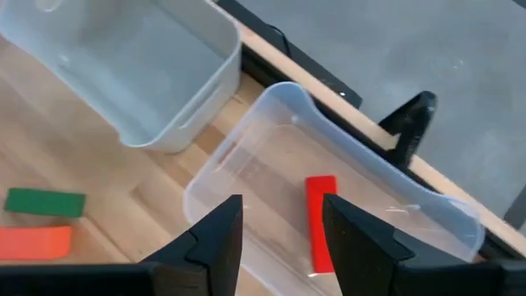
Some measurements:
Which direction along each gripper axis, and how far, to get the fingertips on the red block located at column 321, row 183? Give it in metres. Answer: right: 0.052; down: 0.066; forward: 0.155
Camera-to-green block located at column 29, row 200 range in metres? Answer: 0.287
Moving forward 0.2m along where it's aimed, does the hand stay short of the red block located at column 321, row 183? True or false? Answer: false
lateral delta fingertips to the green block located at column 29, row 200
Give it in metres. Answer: left: 0.247
